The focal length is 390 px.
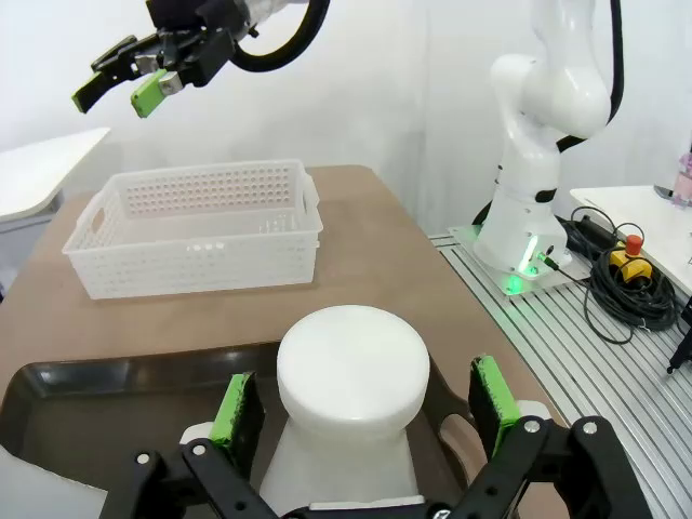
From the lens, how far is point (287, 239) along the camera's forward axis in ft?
1.297

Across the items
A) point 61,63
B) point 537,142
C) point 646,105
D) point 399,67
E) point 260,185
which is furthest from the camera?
point 646,105

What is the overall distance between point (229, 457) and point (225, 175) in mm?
500

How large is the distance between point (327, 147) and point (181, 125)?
561mm

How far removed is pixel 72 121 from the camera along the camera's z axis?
1.041m

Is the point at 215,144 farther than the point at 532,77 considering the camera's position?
Yes

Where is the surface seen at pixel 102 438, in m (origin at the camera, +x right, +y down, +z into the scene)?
(-0.196, 0.140, 0.250)

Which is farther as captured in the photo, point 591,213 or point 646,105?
point 646,105

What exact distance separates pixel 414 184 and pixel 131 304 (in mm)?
1476

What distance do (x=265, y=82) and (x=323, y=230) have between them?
96.2 centimetres

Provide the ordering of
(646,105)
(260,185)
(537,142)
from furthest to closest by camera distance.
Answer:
(646,105) → (537,142) → (260,185)

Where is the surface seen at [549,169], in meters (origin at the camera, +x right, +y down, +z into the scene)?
(0.378, -0.175, 0.643)

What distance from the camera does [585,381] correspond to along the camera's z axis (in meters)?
0.523

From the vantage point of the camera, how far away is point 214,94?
3.944ft

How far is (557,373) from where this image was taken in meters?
0.537

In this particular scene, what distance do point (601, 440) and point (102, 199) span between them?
54.0 centimetres

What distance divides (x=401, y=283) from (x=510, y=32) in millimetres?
1513

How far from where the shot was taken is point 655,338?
597mm

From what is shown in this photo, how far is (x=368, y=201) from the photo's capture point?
607 millimetres

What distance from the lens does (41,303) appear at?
365 mm

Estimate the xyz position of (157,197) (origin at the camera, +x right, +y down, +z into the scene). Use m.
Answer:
(-0.277, -0.098, 0.528)

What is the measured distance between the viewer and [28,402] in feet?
0.839

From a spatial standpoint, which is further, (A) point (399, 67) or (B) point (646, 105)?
(B) point (646, 105)
